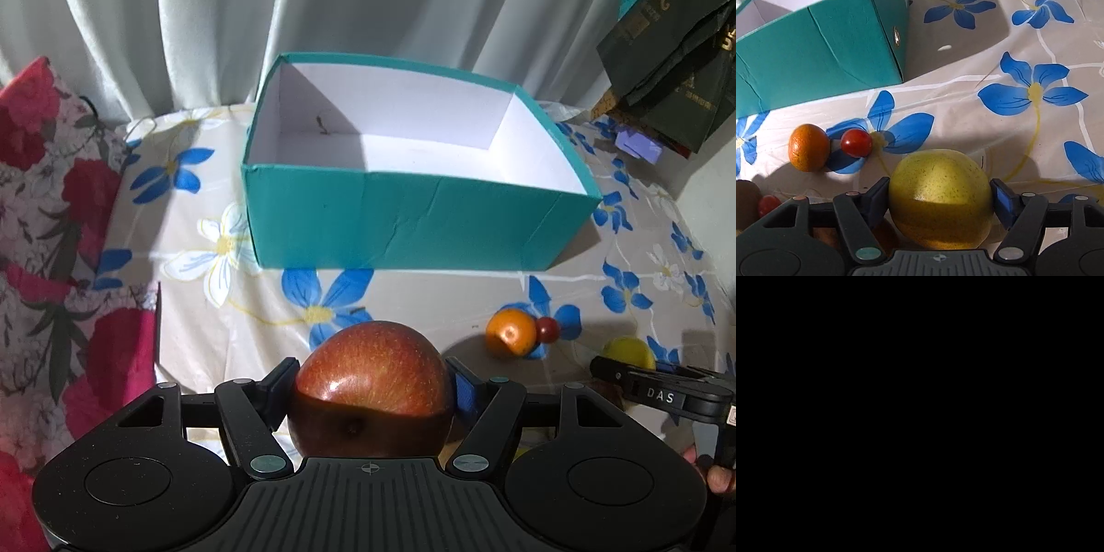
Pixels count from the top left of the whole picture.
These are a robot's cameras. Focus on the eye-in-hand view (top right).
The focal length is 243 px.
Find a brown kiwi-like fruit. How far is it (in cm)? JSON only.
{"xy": [742, 199], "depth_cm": 15.5}
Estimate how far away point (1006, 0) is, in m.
0.308
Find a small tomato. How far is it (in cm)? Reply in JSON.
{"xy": [770, 204], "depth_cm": 16.4}
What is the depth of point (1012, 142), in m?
0.188
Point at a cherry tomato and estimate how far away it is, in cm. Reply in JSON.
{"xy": [856, 143], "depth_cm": 18.8}
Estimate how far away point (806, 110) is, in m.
0.243
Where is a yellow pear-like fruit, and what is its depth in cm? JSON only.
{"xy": [941, 199], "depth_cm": 10.5}
